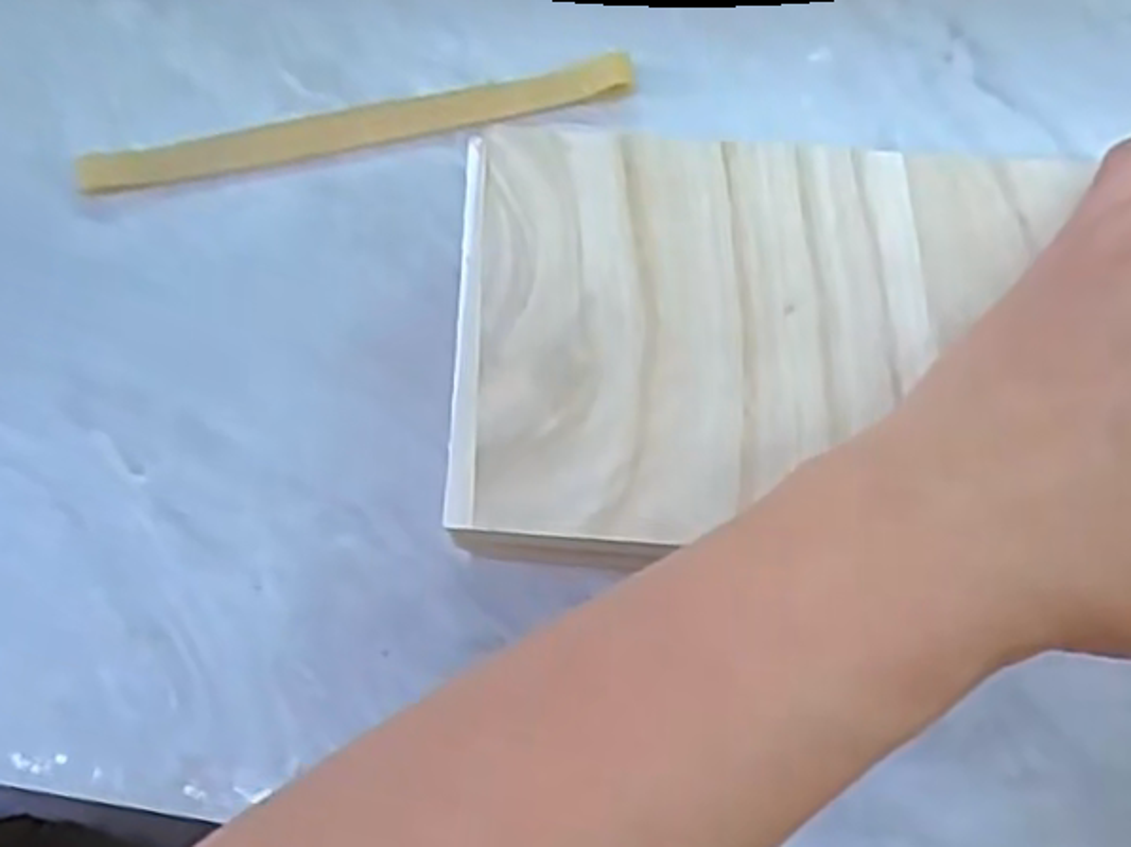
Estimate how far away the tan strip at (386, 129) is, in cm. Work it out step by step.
Edges: (75, 179), (633, 71)
Actual size ≈ 17.2 cm
Size in the image = √((633 - 75)² + (179 - 71)²) = 568 px
Focal length ≈ 1180 px
Depth = focal length · actual size / size in the image = 1180 · 17.2 / 568 = 35.7 cm
